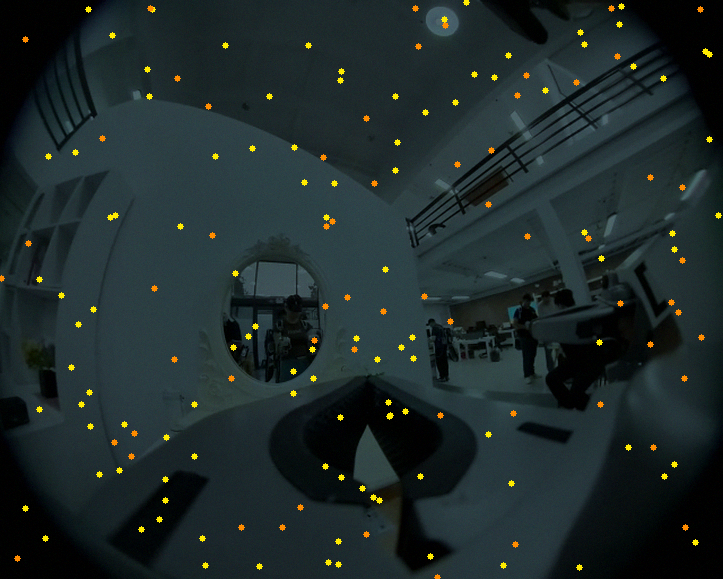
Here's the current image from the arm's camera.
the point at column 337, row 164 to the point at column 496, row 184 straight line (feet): 14.3
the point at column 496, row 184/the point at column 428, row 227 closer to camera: point at column 496, row 184
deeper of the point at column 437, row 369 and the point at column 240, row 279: point at column 437, row 369
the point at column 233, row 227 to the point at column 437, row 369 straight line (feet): 15.1
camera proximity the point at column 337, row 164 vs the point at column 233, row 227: point at column 233, row 227
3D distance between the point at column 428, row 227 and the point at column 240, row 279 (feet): 12.5
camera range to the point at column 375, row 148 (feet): 13.0
